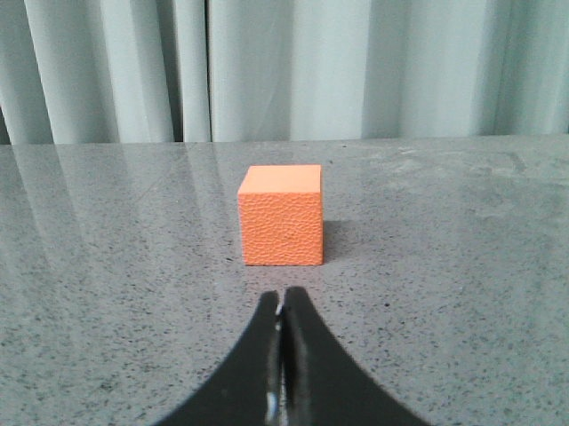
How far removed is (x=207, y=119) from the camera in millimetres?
671

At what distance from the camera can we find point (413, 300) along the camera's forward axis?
283 mm

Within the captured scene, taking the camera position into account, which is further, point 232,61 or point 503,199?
point 232,61

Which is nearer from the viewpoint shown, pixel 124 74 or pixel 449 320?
pixel 449 320

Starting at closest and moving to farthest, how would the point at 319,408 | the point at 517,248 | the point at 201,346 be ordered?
the point at 319,408 → the point at 201,346 → the point at 517,248

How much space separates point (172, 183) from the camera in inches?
20.26

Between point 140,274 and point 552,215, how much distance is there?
35.2cm

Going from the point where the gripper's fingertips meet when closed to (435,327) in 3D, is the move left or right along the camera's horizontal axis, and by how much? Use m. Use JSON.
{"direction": "right", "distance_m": 0.087}

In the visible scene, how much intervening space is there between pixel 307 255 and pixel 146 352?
0.130 m

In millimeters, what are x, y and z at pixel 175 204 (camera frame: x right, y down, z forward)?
(-110, 2, 453)

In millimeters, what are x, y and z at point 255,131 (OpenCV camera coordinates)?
(-40, -110, 680)

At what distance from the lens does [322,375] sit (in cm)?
7.4

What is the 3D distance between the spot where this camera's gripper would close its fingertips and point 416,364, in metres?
0.144

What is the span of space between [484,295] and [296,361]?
243 millimetres

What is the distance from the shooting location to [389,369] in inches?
9.02

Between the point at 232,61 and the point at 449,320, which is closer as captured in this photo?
the point at 449,320

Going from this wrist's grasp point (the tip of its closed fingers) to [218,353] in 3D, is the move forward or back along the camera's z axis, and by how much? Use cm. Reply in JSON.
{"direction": "forward", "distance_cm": 12.8}

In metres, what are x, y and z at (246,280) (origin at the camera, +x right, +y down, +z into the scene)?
(-0.025, 0.056, 0.313)

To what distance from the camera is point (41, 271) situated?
0.339 meters

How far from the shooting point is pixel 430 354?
0.780ft

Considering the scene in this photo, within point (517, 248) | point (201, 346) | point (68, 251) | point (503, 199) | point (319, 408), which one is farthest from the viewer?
point (503, 199)

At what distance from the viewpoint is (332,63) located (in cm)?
61.9

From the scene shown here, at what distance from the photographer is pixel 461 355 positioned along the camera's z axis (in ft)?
0.774

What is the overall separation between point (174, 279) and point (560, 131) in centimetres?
59.6

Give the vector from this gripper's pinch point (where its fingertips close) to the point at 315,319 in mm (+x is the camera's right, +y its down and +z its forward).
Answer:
(4, -7, -22)

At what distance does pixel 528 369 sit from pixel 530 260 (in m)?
0.119

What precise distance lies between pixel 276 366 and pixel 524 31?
2.221 ft
